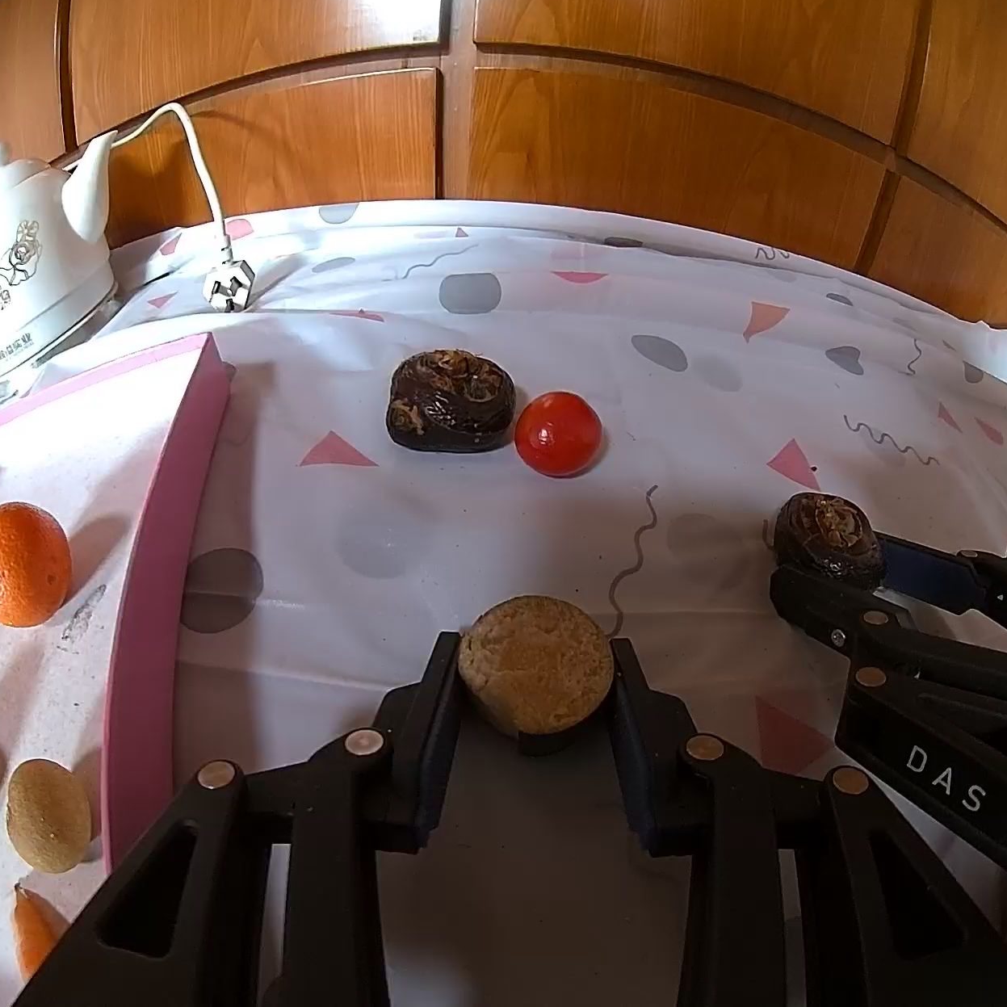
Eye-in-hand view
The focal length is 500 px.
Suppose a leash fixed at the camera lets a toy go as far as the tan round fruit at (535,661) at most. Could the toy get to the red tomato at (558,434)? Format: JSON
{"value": "no"}
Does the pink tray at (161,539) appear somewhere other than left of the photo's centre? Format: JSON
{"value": "no"}
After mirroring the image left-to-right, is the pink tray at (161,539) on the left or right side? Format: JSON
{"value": "right"}
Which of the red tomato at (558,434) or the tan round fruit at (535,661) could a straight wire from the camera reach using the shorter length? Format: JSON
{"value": "the tan round fruit"}
